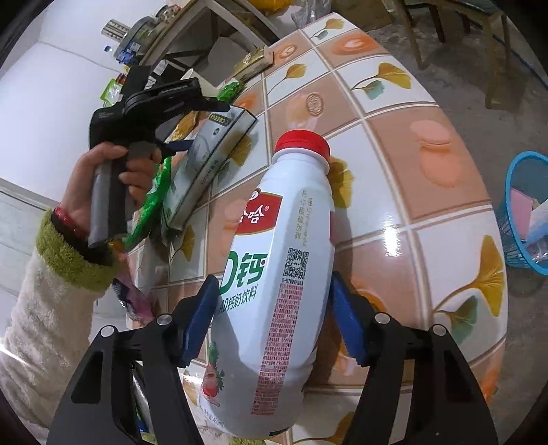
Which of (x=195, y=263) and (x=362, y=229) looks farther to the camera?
(x=195, y=263)

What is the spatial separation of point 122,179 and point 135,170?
0.018m

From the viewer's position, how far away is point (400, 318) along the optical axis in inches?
3.83

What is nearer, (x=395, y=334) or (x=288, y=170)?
(x=395, y=334)

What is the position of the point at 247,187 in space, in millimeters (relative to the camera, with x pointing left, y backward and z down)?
(24, -217, -40)

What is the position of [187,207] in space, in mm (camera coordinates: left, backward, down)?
(113, -270, -24)

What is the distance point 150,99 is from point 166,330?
0.668 feet

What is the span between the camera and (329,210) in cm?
11.7

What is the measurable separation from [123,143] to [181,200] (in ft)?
0.366

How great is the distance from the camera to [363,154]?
0.468 feet

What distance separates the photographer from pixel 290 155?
0.130 metres

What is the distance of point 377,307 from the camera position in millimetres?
109

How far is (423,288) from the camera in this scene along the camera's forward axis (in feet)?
0.308

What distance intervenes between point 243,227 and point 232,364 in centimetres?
7.3

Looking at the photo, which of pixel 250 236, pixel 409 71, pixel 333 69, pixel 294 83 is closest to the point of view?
pixel 250 236

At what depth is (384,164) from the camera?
0.130m

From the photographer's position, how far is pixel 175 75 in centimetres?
143.8
